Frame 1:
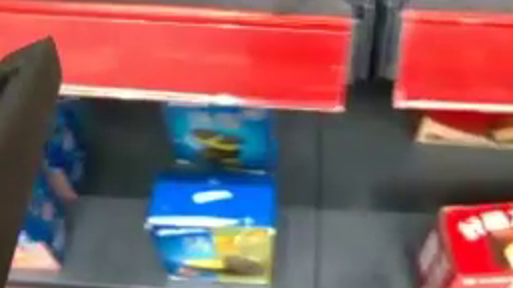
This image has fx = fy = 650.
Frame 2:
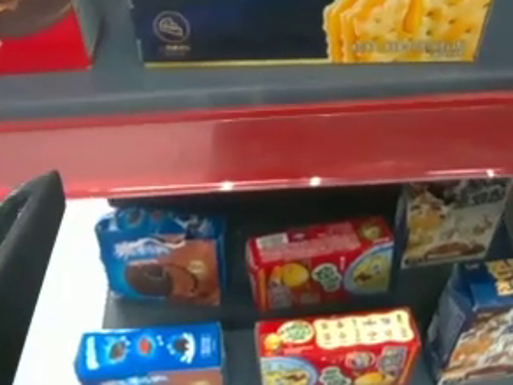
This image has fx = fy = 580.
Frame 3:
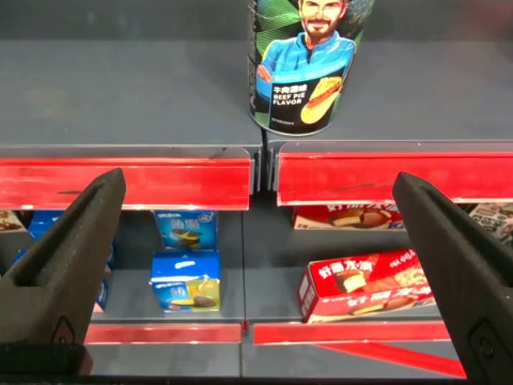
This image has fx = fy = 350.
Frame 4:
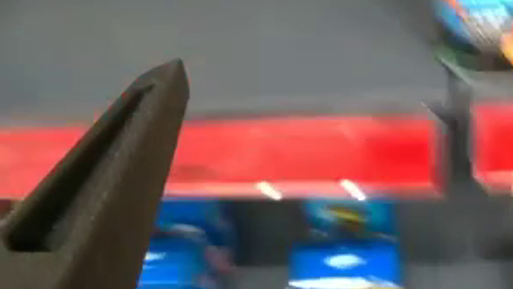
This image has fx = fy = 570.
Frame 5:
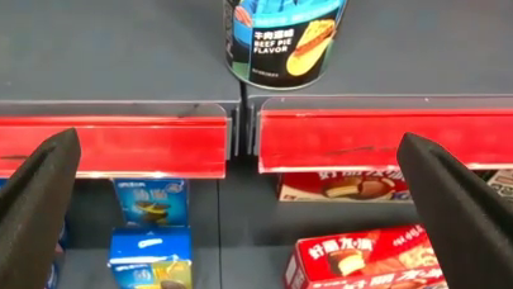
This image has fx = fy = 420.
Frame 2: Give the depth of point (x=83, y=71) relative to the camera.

0.285 m

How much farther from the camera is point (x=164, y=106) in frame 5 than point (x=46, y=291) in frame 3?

0.178 m

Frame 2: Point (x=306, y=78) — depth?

0.272 m

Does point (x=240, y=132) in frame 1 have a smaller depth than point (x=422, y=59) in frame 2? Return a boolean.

false

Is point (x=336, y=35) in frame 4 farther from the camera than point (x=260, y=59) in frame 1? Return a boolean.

true

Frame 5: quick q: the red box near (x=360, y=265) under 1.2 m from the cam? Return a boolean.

true

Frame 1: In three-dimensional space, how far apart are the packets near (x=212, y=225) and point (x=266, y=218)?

0.041 m

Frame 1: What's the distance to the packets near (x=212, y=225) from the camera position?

0.499 m

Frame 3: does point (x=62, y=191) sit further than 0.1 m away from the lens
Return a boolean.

true

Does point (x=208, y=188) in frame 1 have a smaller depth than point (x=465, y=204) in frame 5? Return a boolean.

false

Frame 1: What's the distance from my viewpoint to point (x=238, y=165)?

0.618 m

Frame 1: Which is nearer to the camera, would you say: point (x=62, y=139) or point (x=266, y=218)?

point (x=266, y=218)

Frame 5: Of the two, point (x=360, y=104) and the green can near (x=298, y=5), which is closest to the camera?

the green can near (x=298, y=5)

